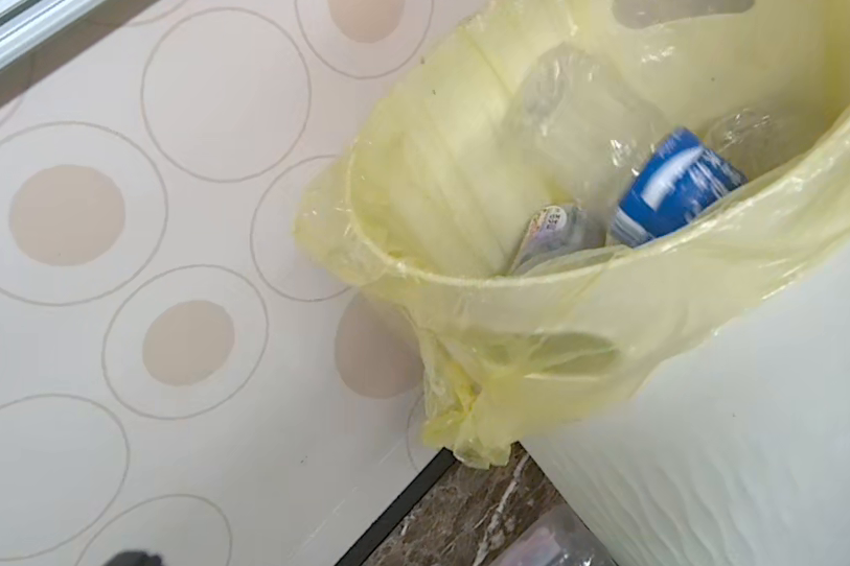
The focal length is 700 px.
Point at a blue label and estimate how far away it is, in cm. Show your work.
Position in the image: (686, 179)
Edges: (609, 229), (715, 153)
Size in the image = sqrt((715 - 609)^2 + (229 - 153)^2) = 130 px
Physical size: about 6.0 cm
Distance = focal length * physical size / size in the image = 700 * 6.0 / 130 = 32.3 cm
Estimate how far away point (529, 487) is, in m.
0.533
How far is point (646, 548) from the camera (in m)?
0.377
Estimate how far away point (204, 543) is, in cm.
51.5
